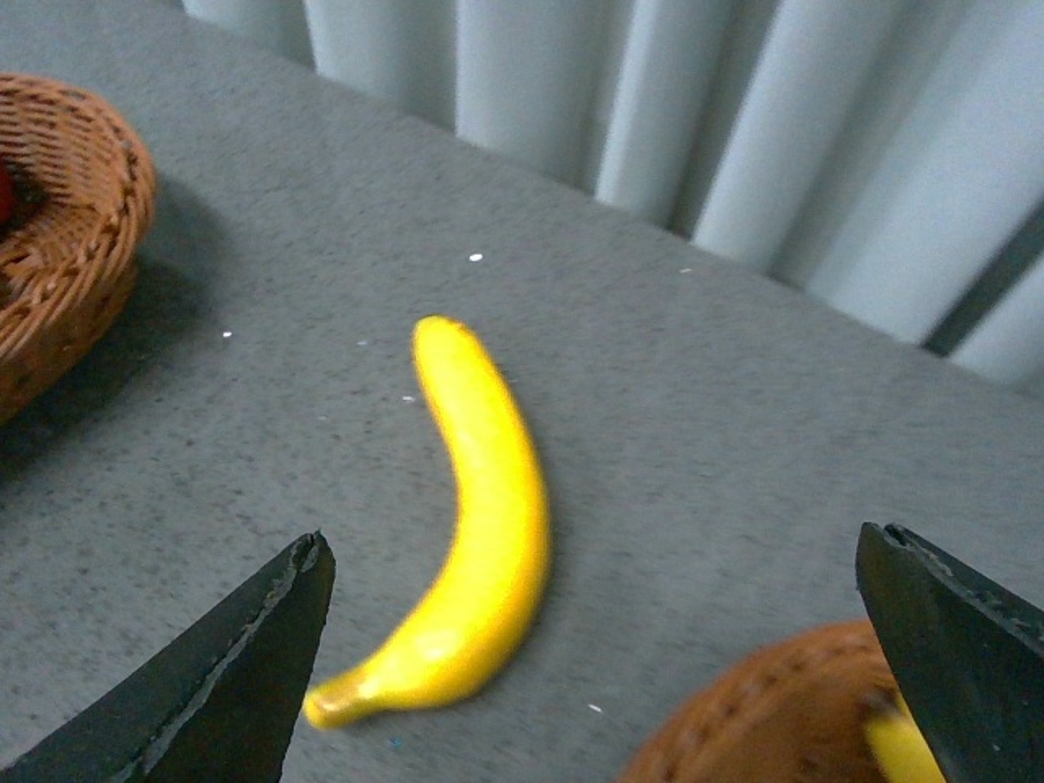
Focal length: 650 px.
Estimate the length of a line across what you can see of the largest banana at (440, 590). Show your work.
True span ≈ 14.3 cm
Endpoints: (405, 708), (503, 378)
Span in pixels = √((503 − 405)² + (708 − 378)²) = 344 px
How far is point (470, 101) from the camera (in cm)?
45.5
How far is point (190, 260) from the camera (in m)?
0.386
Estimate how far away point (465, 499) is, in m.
0.264
